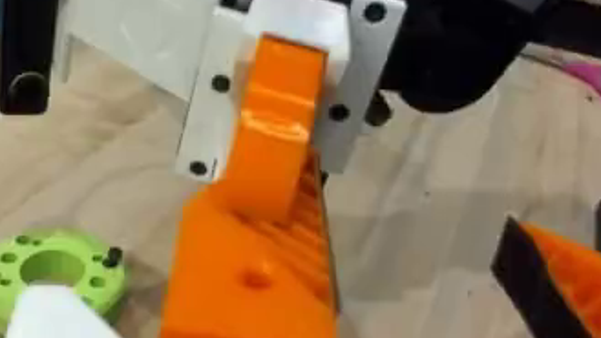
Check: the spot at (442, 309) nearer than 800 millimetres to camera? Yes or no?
yes
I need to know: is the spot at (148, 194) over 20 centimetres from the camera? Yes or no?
yes
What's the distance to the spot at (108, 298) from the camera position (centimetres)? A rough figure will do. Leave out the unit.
35
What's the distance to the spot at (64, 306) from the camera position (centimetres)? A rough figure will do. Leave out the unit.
11
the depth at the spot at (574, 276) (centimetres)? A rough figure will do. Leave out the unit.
16
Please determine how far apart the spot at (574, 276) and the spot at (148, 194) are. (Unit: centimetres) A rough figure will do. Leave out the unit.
38
